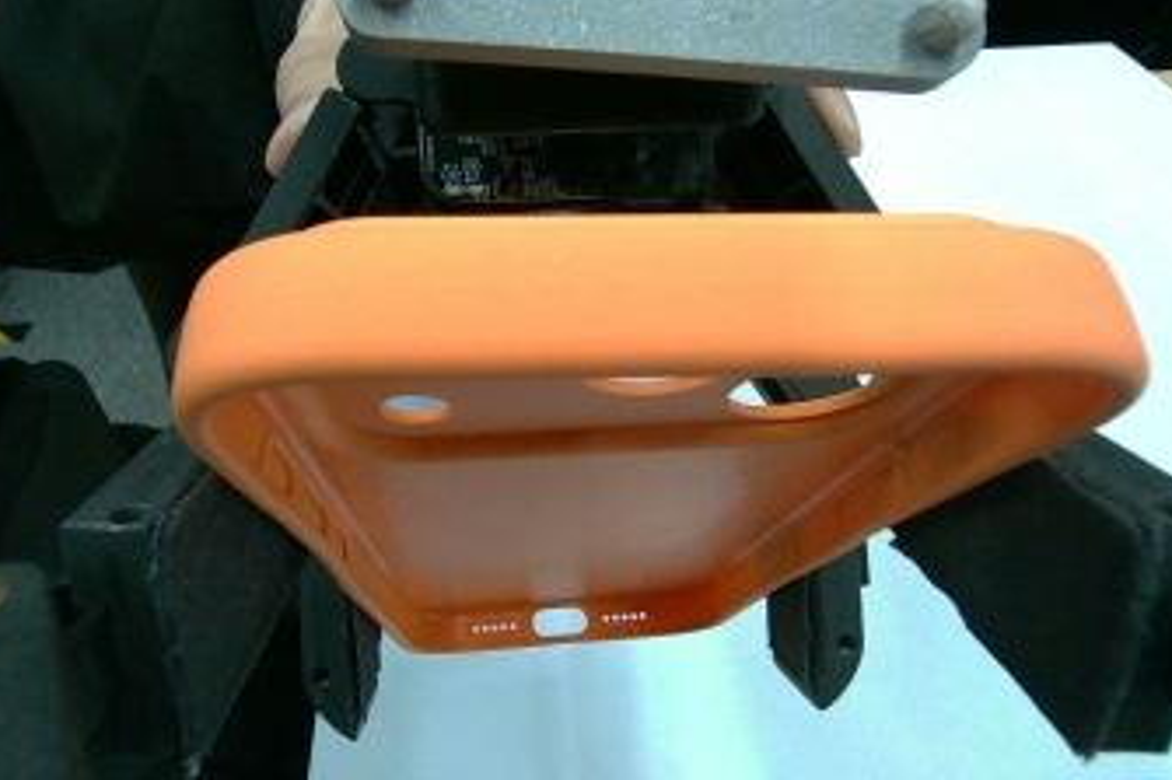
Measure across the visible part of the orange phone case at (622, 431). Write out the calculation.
Real size: about 6.9 cm
Edge pixels: (187, 437), (1093, 425)
Size in pixels = sqrt((1093 - 187)^2 + (437 - 425)^2) = 906 px
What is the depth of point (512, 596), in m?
0.16
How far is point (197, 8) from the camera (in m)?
0.26
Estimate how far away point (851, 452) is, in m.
0.08
